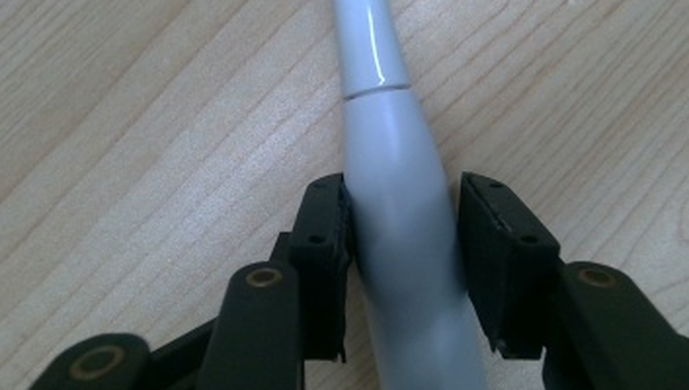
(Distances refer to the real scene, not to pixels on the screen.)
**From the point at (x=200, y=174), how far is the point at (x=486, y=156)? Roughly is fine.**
3 in

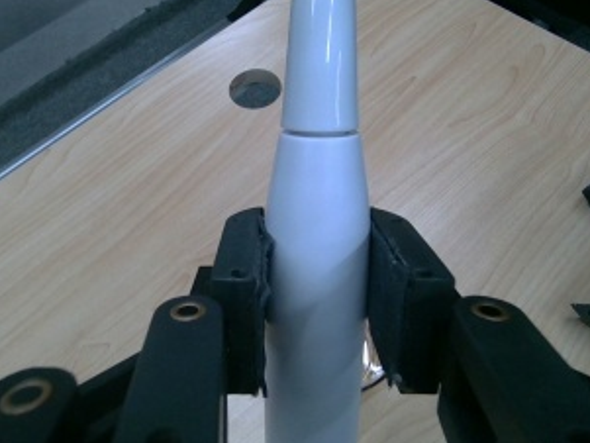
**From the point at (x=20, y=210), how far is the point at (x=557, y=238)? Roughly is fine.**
17 in

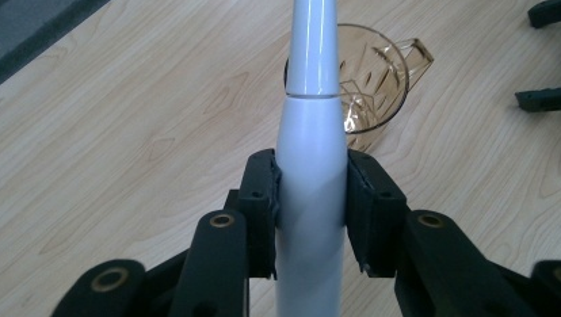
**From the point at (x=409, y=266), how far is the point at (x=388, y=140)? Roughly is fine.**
9 in

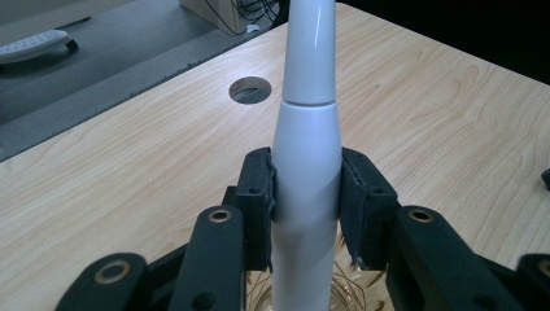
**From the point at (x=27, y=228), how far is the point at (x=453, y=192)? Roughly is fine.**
14 in

